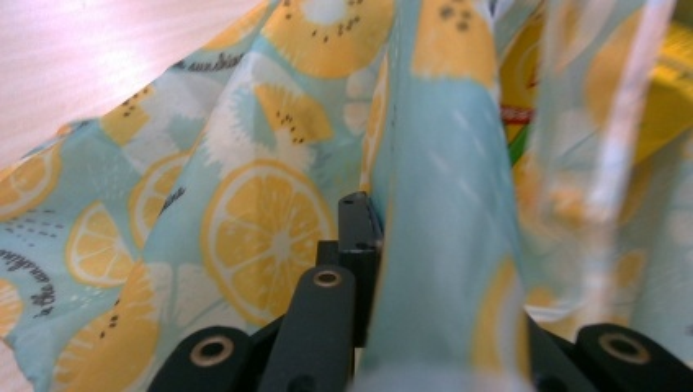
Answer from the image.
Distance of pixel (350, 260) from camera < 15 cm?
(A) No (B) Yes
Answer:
B
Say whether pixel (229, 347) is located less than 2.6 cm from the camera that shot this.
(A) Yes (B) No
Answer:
B
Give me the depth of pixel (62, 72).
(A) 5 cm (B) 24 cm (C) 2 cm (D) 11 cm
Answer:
B
